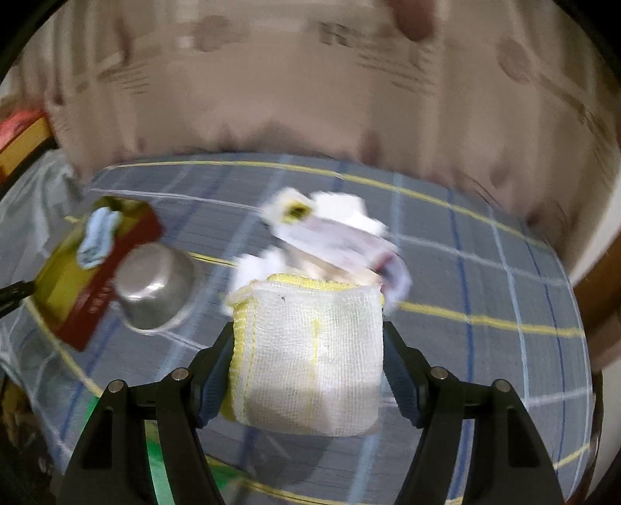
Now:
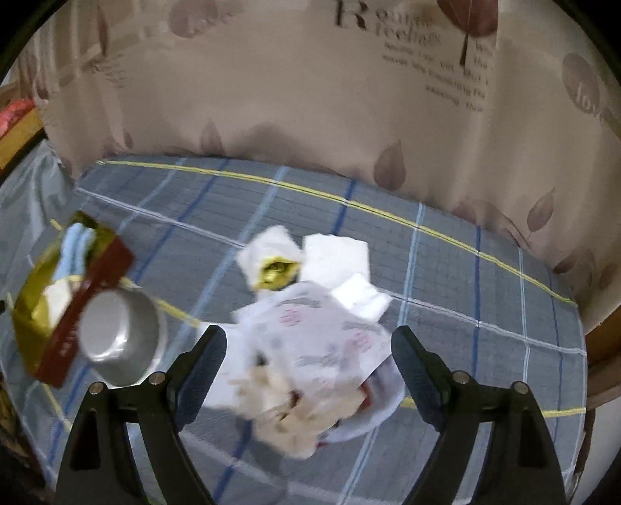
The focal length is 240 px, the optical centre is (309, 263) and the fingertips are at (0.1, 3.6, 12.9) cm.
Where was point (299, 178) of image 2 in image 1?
[301, 161]
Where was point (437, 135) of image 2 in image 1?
[403, 118]
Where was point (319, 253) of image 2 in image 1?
[326, 202]
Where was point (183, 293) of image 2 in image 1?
[214, 246]
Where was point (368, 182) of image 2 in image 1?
[356, 162]
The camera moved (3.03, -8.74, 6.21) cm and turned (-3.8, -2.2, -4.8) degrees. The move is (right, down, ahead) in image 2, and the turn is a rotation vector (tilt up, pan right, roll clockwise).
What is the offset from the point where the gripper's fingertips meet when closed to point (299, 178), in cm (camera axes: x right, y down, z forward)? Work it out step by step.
Same point in image 1: (301, 161)
Lens distortion: too large to triangulate
Estimated depth: about 33.2 cm
Right of the camera: about -1.4 cm
Down from the camera: about -12.3 cm
Offset = (right, down, depth) - fingertips = (-1.4, -12.3, 33.2) - (0.1, 3.6, 12.9) = (-1.5, -15.9, 20.3) cm
Between the fingers? no
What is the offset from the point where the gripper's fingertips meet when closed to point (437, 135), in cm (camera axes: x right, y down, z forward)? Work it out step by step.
Same point in image 1: (403, 118)
Lens distortion: too large to triangulate
Estimated depth: about 23.3 cm
Right of the camera: about 15.6 cm
Down from the camera: about -15.7 cm
Offset = (right, down, depth) - fingertips = (15.6, -15.7, 23.3) - (0.1, 3.6, 12.9) = (15.5, -19.3, 10.4) cm
Between the fingers? no
